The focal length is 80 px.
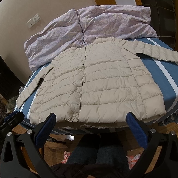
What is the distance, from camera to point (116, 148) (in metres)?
0.327

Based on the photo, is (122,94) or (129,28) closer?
(122,94)

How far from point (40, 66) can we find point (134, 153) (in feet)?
4.252

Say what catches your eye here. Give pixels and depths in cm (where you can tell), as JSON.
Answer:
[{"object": "bed", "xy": [173, 76]}, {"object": "jacket", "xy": [97, 82], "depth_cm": 28.1}, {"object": "rumpled quilt", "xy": [91, 26], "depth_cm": 48.5}]

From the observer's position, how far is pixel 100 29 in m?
0.480

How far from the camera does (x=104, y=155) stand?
1.008 ft

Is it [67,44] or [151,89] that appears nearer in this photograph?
[151,89]

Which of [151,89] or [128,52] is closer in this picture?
[151,89]

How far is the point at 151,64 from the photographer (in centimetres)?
27.4

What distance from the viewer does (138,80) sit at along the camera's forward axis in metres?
0.232

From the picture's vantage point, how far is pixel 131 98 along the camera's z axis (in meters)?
0.210

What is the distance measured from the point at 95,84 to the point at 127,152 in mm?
848

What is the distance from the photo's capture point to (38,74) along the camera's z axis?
1.618 feet

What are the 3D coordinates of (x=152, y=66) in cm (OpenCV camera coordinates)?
(25.9, -9.3, 26.8)

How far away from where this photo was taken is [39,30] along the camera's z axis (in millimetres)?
569

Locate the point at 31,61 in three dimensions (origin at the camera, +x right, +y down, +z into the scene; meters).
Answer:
(-0.563, -0.275, 0.666)

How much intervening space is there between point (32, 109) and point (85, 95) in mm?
262

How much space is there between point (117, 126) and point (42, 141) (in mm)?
191
